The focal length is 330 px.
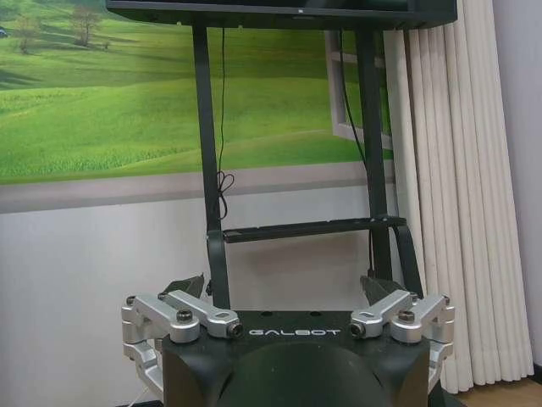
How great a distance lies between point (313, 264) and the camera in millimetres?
1125

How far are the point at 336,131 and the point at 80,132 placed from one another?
2.702 ft

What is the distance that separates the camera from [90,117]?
1019 millimetres

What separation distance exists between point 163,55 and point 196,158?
34.6 cm

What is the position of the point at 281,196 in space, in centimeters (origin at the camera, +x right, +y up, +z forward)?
(4.8, 3.3, 110.9)

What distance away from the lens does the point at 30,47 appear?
99.5cm

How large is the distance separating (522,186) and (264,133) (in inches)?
33.97

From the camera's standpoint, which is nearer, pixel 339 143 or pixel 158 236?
pixel 158 236

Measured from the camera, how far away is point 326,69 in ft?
3.720

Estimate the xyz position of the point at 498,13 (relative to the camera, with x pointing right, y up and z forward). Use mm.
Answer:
(771, 641, 1097)

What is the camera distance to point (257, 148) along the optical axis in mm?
1097

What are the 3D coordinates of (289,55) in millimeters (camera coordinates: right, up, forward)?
(74, 509, 1116)

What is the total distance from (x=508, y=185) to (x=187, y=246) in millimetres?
1065

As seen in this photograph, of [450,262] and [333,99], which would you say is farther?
[333,99]

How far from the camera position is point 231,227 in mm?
1087

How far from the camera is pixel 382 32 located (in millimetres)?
1120

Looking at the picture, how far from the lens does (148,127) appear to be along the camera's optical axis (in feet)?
3.431

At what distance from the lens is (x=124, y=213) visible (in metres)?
1.034

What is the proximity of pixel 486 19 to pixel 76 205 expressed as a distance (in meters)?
1.438

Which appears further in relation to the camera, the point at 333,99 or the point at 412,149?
the point at 333,99

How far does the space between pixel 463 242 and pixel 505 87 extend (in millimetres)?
543
